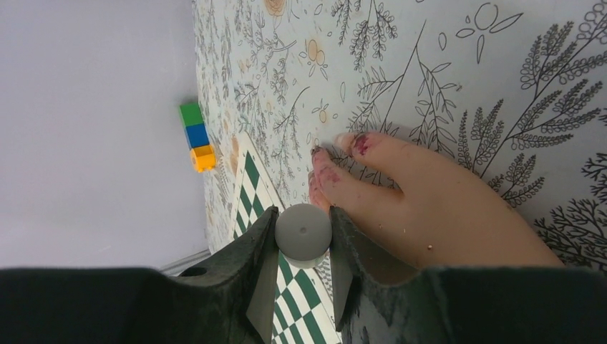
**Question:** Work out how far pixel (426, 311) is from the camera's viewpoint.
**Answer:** approx. 3.4 centimetres

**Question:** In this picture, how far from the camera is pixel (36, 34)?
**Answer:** approx. 37.5 centimetres

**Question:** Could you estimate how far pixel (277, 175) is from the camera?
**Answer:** approx. 30.7 centimetres

